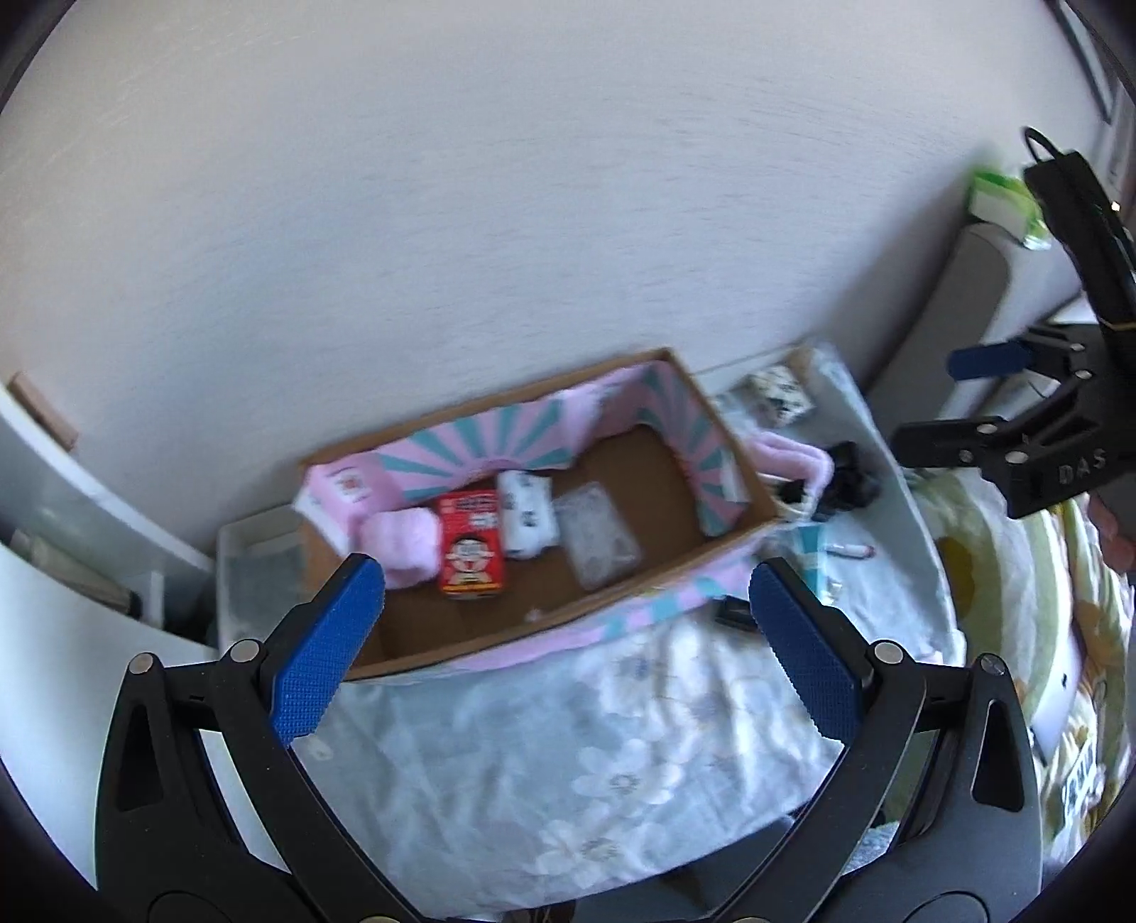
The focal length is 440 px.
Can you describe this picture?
A gripper with blue pads is held over an open cardboard box with a few small items in it, on a table with a flowery cloth, while a second gripper shows at the right.
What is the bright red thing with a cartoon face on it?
It is a small red carton with a face printed on the front.
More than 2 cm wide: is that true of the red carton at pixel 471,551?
yes
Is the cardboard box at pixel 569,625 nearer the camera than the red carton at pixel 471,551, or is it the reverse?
the cardboard box
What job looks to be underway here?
It looks like small items are being packed into or taken out of an open box.
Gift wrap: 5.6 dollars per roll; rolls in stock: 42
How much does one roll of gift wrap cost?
5.6 dollars
